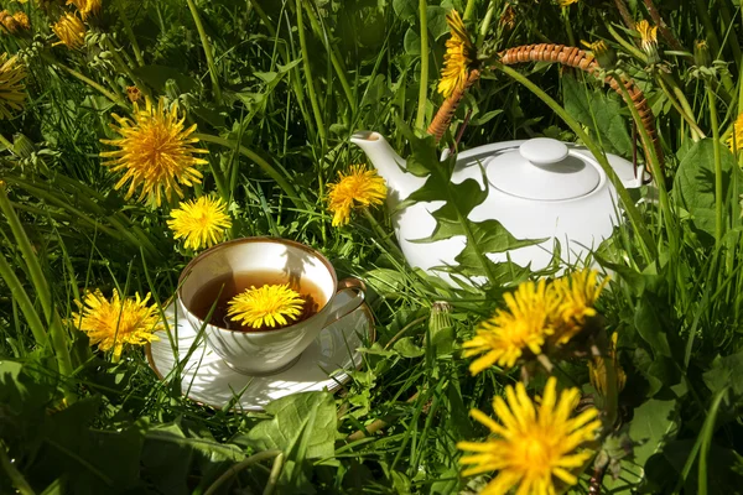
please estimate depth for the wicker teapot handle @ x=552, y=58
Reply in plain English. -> The range from the camera to the wicker teapot handle @ x=552, y=58 is 832 mm.
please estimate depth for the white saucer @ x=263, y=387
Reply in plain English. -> The range from the camera to the white saucer @ x=263, y=387 is 852 mm.
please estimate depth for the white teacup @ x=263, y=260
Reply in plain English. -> The range from the camera to the white teacup @ x=263, y=260 is 906 mm.
